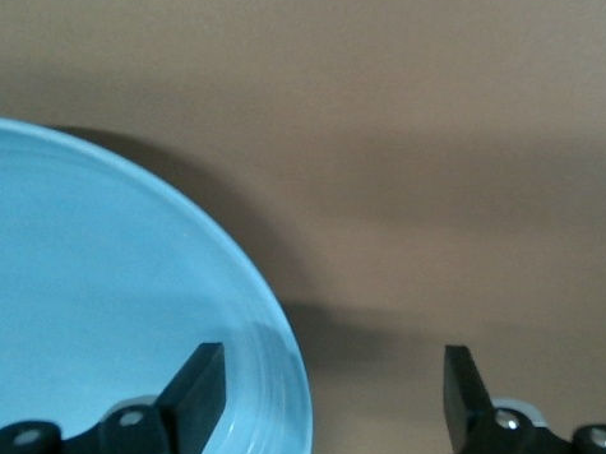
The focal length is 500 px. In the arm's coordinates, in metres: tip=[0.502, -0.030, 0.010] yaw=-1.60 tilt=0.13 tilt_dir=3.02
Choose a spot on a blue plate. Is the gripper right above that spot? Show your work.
Blue plate: at (96, 277)
Spot straight below the gripper: (341, 333)
Offset right in the picture ≈ -0.087 m
Offset up in the picture ≈ 0.025 m
Picture right, in the arm's axes = (cos(yaw), sin(yaw)) = (cos(-1.60), sin(-1.60)) = (-0.029, -1.000)
Picture up, in the arm's axes = (-sin(yaw), cos(yaw)) = (1.000, -0.029)
Move = offset right · picture right + offset up · picture up = -0.087 · (-0.029, -1.000) + 0.025 · (1.000, -0.029) = (0.028, 0.086) m
Target = tip + move = (0.502, -0.030) + (0.028, 0.086) = (0.530, 0.056) m
Distance to move = √(0.028² + 0.086²) = 0.090 m
Lined up (within 0.02 m)? 0.090 ≥ 0.02, so no
